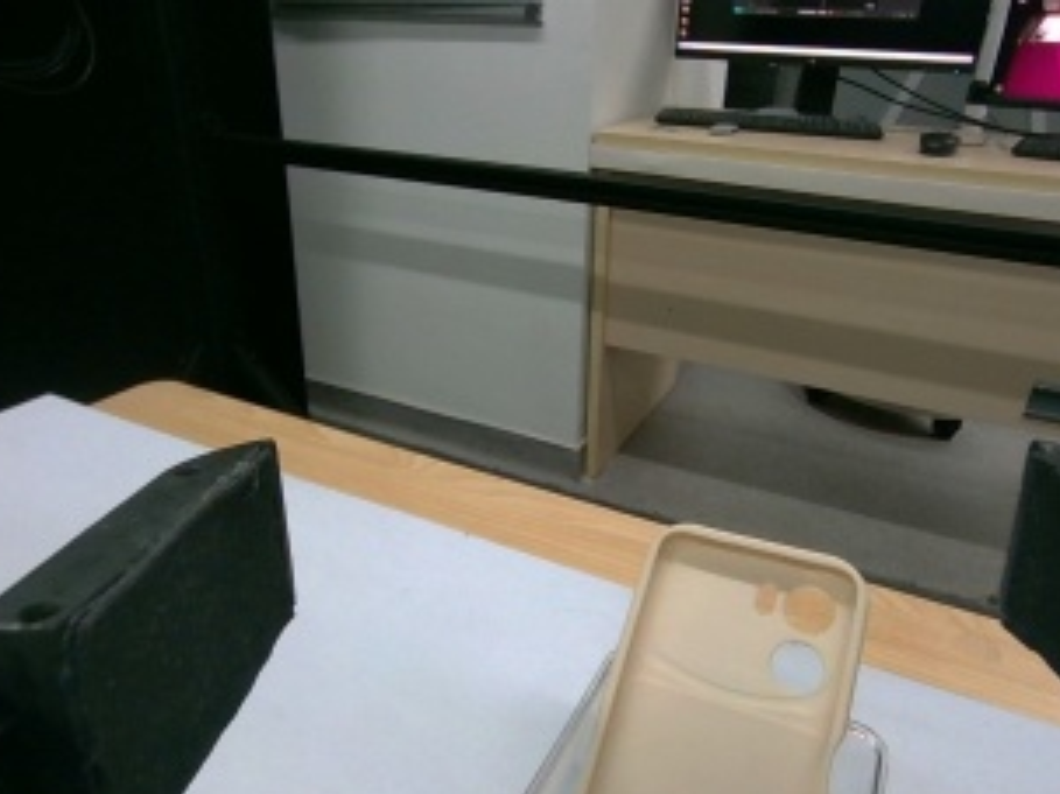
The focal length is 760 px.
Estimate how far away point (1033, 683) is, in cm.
38.5
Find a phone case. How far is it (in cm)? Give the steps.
Pixel: (718, 701)
Endpoints: (611, 676), (843, 729)
Span in the image = √((843 - 611)² + (729 - 676)²) = 238 px
Real span ≈ 8.0 cm
Depth = focal length · real span / span in the image = 760 · 8.0 / 238 = 25.5 cm
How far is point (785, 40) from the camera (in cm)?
154.9
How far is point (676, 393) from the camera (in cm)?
215.4
